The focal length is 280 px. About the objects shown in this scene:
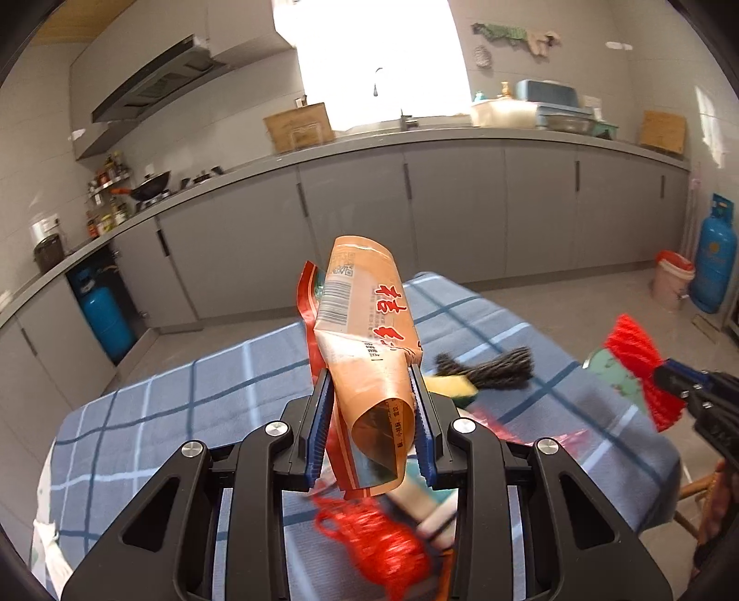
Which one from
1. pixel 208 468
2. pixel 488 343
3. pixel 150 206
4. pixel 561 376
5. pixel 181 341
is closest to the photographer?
pixel 208 468

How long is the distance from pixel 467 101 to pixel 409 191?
0.86m

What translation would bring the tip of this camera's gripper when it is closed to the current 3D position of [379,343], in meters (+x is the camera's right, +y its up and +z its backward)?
(0.007, 0.016, -0.003)

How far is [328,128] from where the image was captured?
4.317ft

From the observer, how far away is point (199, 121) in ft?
4.40

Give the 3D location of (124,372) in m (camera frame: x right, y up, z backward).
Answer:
(-1.448, -0.416, -1.215)

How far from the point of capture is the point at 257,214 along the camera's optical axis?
3.741ft

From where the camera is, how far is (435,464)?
66mm

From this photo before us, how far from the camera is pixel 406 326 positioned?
0.500 ft

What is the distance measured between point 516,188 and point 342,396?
1.25 meters

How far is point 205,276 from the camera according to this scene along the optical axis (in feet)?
4.29

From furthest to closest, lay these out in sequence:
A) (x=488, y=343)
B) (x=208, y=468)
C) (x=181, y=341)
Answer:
(x=181, y=341), (x=488, y=343), (x=208, y=468)

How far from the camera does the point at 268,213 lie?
1139mm

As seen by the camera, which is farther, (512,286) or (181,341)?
(181,341)

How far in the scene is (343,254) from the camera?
191 mm

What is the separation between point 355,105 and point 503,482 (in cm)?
173.4

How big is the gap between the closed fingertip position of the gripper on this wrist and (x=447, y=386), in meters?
0.14

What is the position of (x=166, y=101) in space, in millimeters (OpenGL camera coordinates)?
(-1352, 1368, -1198)

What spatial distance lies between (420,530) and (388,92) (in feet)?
5.55

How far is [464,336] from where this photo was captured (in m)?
0.38

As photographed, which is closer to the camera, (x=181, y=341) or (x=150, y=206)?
(x=150, y=206)

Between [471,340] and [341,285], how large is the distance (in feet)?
0.88

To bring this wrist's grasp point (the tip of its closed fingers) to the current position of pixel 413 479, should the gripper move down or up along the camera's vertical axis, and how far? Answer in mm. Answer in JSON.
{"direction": "down", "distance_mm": 98}

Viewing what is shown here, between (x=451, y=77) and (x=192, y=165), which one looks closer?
(x=451, y=77)

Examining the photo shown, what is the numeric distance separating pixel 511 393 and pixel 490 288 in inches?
44.43

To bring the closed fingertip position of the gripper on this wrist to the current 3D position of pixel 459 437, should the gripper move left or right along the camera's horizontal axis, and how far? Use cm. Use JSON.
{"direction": "right", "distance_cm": 2.7}

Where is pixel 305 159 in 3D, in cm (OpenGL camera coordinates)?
(-24.1, 56.9, -101.4)
